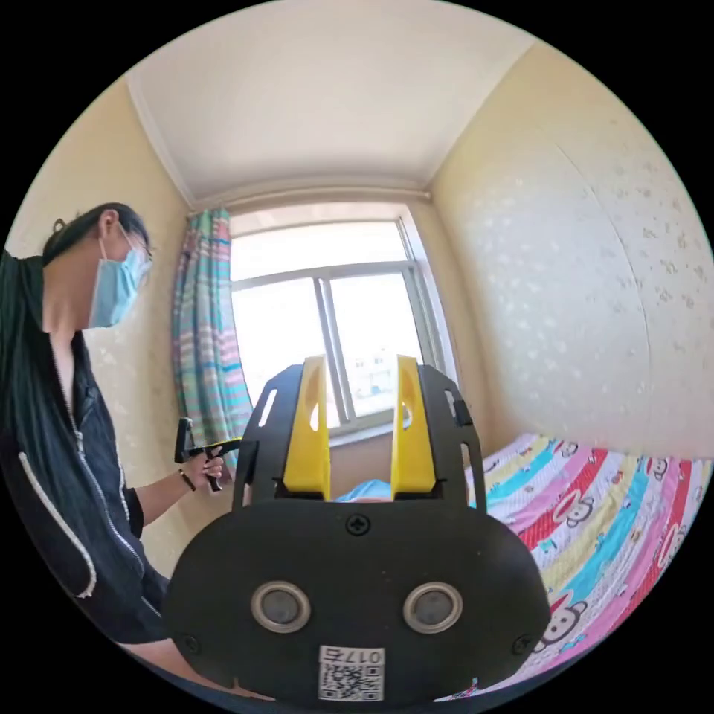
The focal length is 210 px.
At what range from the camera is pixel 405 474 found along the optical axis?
0.062m

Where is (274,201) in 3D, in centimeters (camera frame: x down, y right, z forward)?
(-135.0, -69.1, 134.0)

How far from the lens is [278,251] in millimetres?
1513

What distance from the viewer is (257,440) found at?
71 millimetres

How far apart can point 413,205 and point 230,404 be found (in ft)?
7.075

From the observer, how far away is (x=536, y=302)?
36.93 inches

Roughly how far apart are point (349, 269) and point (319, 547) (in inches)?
68.53

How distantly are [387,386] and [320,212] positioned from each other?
1.585 meters

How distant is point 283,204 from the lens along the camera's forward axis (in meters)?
1.353

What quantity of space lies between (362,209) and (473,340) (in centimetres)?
146.4

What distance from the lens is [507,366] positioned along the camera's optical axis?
129.1 cm

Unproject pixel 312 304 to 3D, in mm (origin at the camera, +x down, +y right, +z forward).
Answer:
(-462, -349, 1548)

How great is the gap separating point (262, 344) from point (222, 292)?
0.474m

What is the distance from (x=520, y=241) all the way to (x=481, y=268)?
40.6cm

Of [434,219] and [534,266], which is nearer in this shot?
[534,266]

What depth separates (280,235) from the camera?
1.526 meters

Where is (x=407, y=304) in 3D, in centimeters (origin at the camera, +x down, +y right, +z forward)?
(-51.5, 42.6, 171.9)

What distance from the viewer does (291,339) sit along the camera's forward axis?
4.936ft

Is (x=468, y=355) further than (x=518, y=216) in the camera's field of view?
Yes

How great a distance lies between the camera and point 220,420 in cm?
106.6

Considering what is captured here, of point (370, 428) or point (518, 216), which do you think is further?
point (370, 428)
